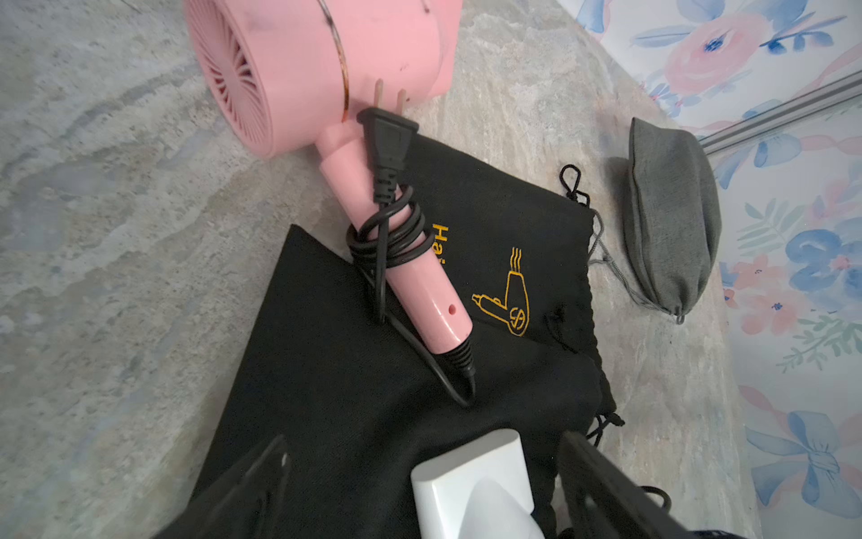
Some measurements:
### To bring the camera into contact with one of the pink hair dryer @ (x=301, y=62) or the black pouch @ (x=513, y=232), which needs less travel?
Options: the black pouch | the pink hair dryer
the pink hair dryer

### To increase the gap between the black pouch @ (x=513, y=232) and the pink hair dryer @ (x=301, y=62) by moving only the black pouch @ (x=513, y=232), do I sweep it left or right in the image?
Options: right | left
right

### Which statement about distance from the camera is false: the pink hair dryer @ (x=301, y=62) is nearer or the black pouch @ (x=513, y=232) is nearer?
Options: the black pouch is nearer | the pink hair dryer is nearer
the black pouch is nearer

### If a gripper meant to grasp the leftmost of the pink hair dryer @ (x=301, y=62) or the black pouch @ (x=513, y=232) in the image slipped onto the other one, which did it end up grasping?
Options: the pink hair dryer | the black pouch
the black pouch

